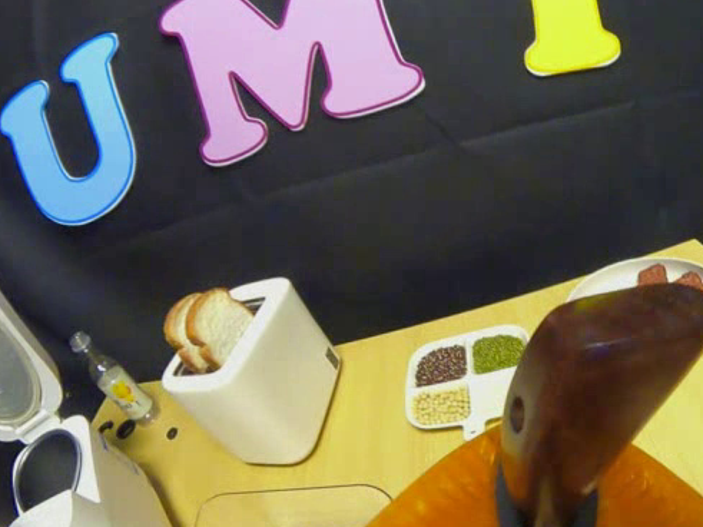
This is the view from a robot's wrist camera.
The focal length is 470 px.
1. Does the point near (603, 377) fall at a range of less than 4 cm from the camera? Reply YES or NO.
NO.
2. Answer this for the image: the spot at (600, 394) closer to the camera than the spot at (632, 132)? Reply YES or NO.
YES.
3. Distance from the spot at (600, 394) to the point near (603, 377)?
It comes to 0.5 cm.
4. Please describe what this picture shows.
The picture shows a tilted view of a light wooden table bearing a white toaster with bread, a small bottle, a divided dish of beans and other items, set before a black cloth backdrop with large colorful letters, while a dark reddish-brown object and a round orange shape appear in the foreground.
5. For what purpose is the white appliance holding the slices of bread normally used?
Toasting bread
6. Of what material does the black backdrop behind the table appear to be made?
Fabric
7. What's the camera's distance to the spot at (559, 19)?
Somewhere near 52.7 cm.
